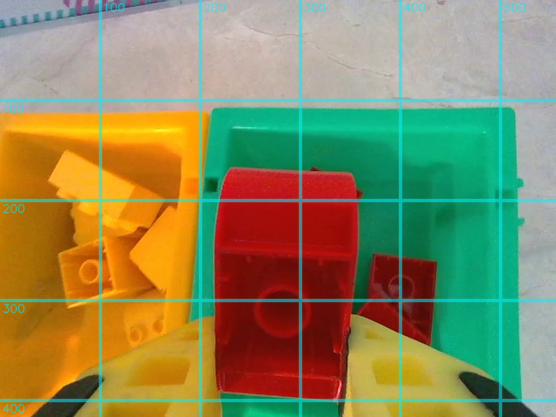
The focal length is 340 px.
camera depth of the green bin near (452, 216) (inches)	6.4
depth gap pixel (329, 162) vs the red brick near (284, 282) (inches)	3.7
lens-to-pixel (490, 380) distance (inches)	2.4
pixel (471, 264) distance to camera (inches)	5.4
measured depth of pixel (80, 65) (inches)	10.6
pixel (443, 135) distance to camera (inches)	5.2
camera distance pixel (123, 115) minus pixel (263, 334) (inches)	3.2
